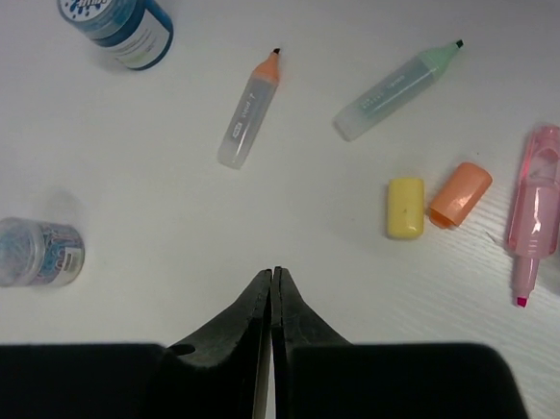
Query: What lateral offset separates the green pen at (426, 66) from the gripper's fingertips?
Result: right by 106 millimetres
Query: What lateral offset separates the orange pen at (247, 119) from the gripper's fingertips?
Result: left by 25 millimetres
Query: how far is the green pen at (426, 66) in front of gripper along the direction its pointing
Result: approximately 178 millimetres
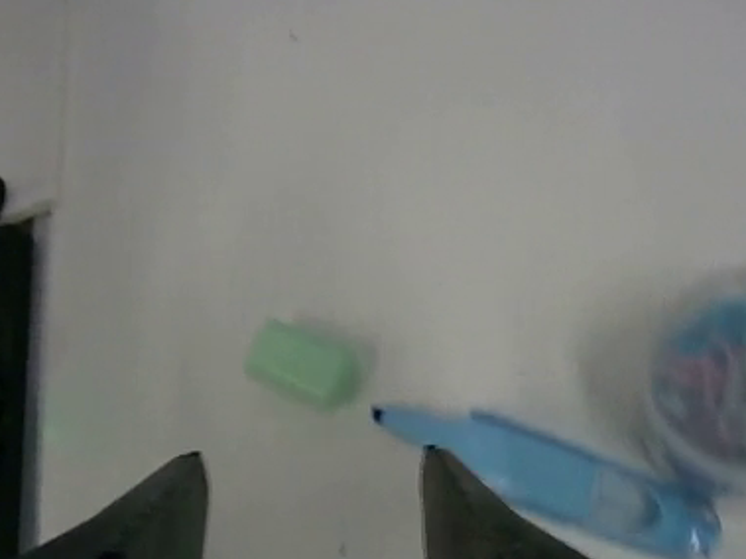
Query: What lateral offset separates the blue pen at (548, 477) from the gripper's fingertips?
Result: right by 72 millimetres
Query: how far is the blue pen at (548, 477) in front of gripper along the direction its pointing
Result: approximately 51 millimetres
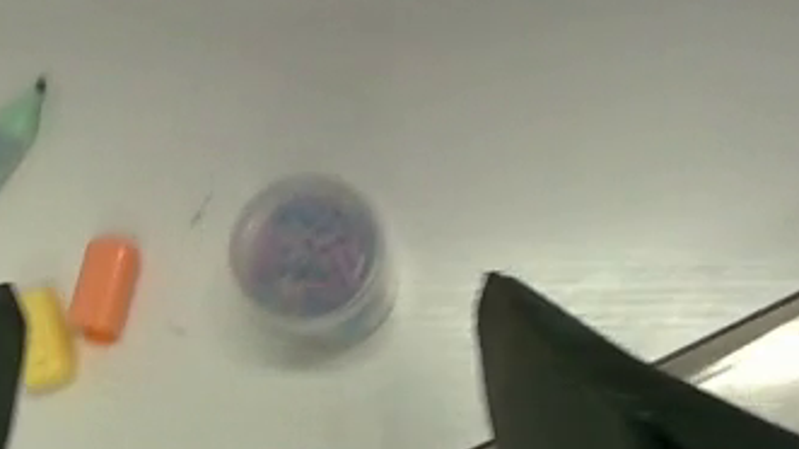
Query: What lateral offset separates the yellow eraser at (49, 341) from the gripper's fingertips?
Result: left by 93 millimetres
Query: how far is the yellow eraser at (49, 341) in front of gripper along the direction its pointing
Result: approximately 127 millimetres
